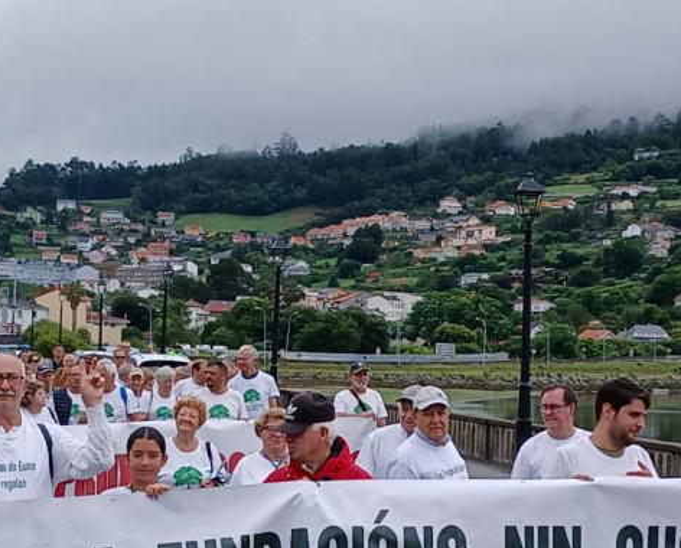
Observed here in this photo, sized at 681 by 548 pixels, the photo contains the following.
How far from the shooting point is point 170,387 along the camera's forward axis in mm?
16210

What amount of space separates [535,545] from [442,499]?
47cm

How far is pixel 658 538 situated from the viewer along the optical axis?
6.66 metres

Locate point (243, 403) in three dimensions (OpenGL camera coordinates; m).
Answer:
(-1.03, -1.37, -15.77)

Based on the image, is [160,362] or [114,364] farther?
[160,362]

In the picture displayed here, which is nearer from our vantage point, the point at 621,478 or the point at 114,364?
the point at 621,478

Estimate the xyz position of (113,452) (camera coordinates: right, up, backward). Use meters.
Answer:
(-1.13, -0.89, -7.41)

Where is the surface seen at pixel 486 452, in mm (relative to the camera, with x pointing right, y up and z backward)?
(2752, -3356, -28126)

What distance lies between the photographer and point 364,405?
1425 cm

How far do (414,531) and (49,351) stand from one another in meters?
72.7

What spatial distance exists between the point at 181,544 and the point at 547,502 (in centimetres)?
162

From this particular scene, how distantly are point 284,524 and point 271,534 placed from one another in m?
0.07

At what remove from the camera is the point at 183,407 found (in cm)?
833

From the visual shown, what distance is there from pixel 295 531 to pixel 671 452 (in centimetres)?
1516

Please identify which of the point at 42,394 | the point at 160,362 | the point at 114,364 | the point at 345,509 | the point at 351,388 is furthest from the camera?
the point at 160,362

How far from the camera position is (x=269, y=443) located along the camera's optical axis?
8.88m

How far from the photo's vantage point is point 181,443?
8111 mm

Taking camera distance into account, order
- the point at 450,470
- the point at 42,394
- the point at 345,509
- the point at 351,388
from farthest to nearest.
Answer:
the point at 351,388
the point at 42,394
the point at 450,470
the point at 345,509

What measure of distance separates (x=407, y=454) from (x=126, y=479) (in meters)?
2.93

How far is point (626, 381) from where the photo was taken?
6968 millimetres

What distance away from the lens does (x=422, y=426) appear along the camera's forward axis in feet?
26.8

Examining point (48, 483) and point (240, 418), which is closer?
point (48, 483)

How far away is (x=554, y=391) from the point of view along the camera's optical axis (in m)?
9.02
